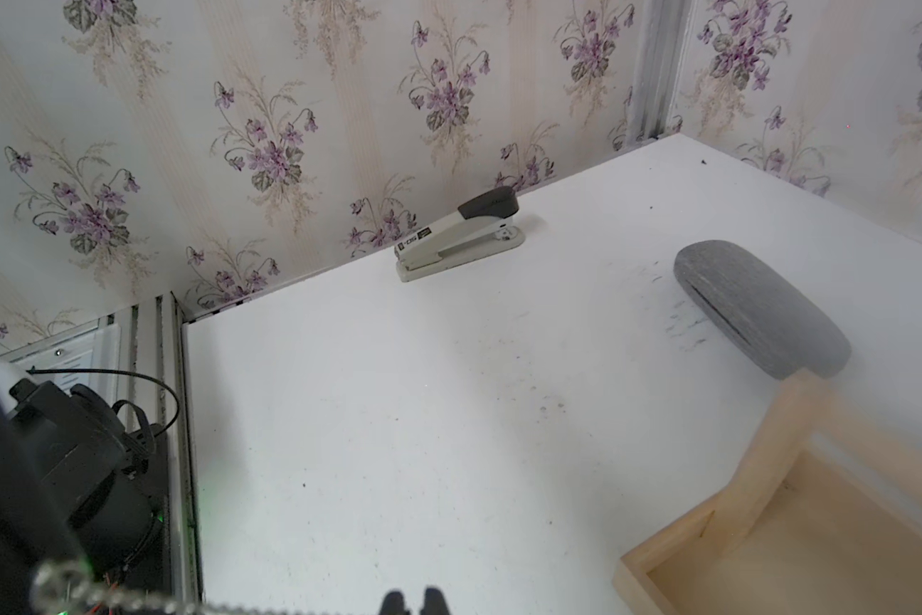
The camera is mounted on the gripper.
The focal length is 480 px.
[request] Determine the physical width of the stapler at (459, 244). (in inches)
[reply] 2.2
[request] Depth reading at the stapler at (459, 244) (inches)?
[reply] 21.4
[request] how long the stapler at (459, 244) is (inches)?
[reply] 5.6
